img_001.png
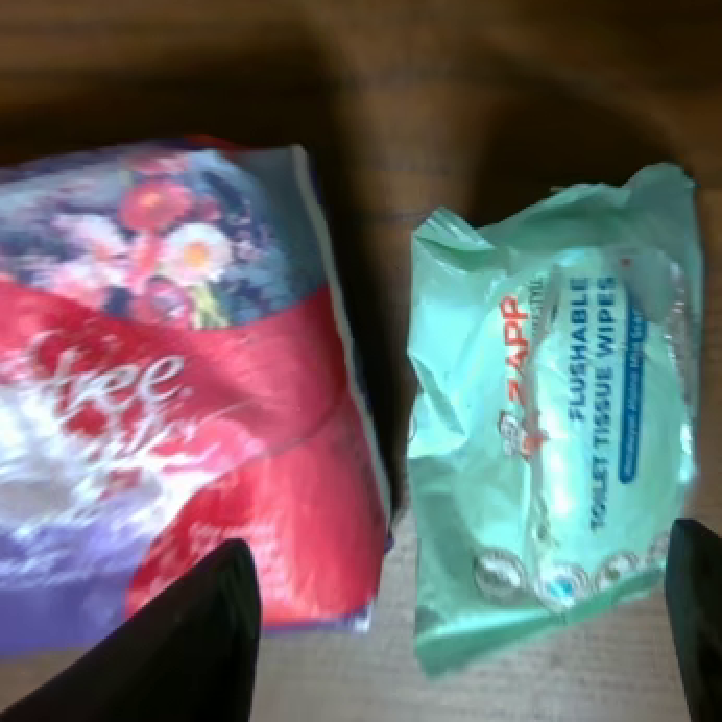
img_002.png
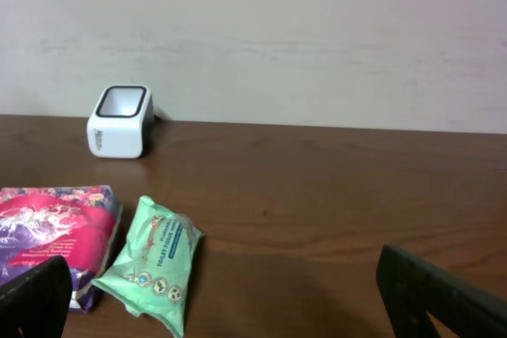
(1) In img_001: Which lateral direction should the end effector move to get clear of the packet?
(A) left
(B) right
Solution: (A)
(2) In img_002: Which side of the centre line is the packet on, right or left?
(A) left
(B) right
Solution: (A)
